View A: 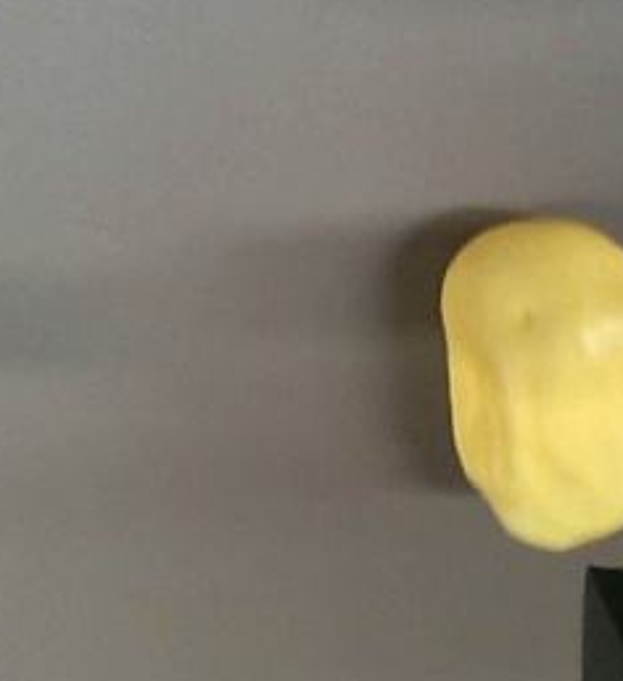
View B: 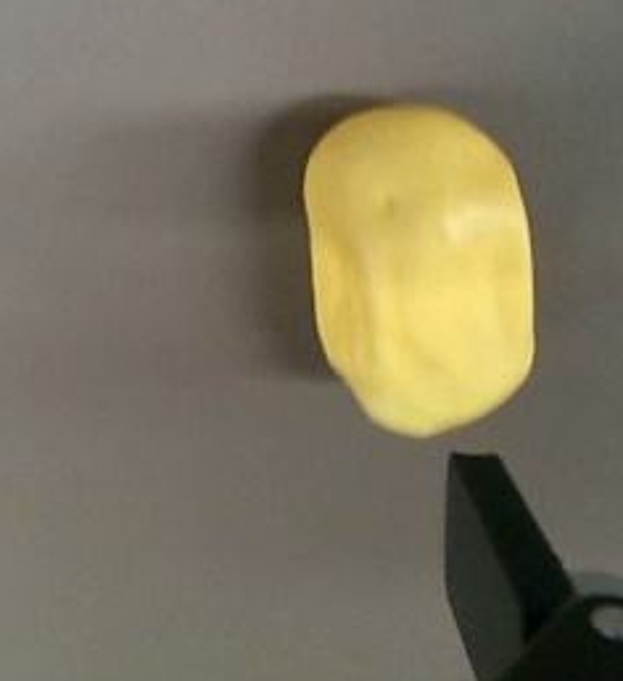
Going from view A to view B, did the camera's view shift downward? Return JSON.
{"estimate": "yes"}
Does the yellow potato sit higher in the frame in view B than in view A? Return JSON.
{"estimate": "yes"}
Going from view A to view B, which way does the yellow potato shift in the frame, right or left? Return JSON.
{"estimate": "left"}
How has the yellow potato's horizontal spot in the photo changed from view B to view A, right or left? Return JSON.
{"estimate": "right"}
